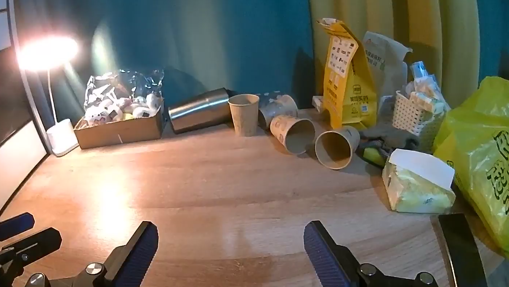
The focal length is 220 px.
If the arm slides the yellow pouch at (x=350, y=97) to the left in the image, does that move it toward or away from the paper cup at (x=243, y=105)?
Toward.
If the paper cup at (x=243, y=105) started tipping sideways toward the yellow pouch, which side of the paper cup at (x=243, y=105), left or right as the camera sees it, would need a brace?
Right.
